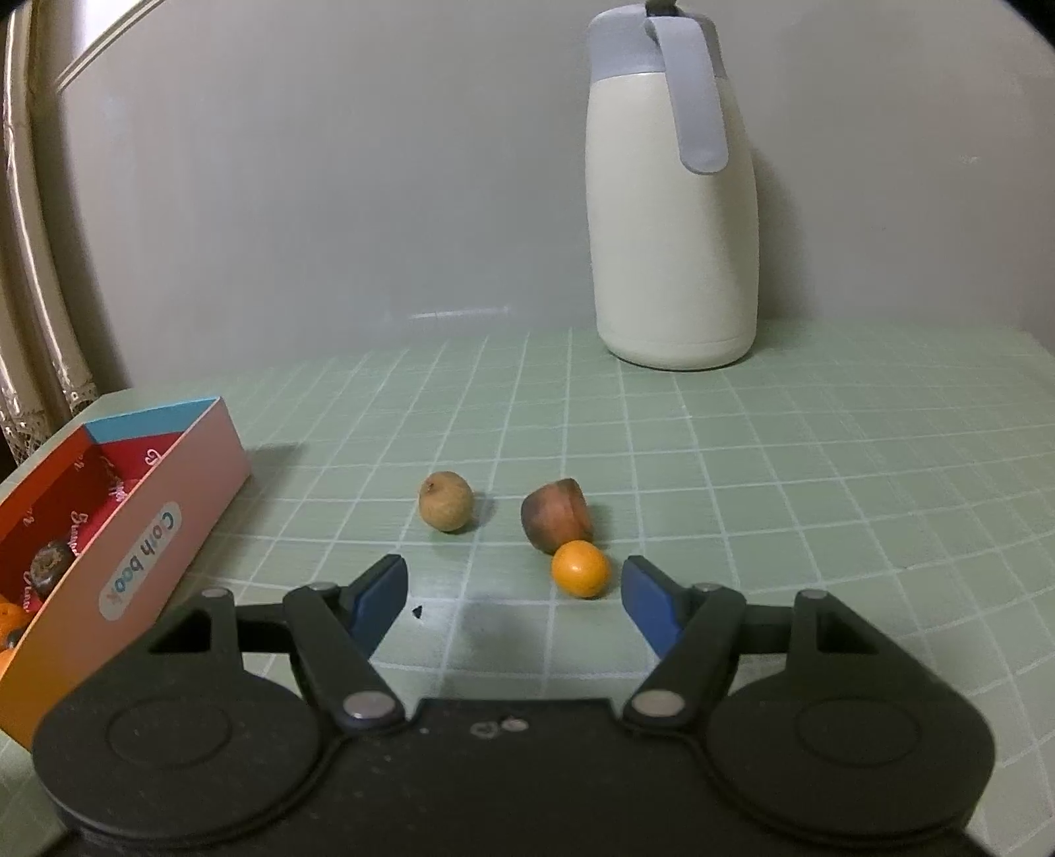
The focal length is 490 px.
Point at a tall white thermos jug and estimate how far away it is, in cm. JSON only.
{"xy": [673, 198], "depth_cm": 26.8}
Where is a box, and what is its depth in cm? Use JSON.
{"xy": [152, 528], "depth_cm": 19.5}
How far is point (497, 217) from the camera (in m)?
0.421
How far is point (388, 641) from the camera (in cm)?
17.7
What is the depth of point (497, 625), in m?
0.178
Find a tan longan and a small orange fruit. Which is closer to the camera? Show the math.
Tan longan: pixel (447, 502), depth ≈ 21.5 cm
Small orange fruit: pixel (581, 569), depth ≈ 17.6 cm
Depths: 17.6 < 21.5
Closer: small orange fruit
